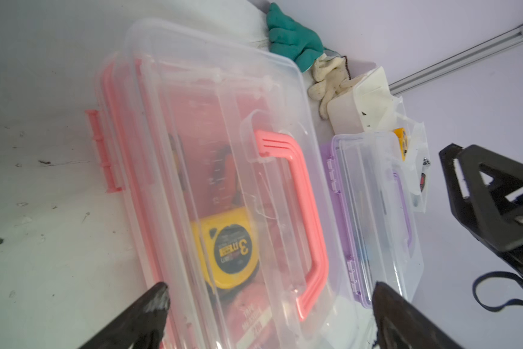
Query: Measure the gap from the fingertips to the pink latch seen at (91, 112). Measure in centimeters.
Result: 20.5cm
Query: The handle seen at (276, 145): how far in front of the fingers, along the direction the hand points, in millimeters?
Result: 69mm
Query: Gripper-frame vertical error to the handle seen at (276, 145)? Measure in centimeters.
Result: 4.5cm up
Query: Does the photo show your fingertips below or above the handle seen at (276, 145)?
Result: below
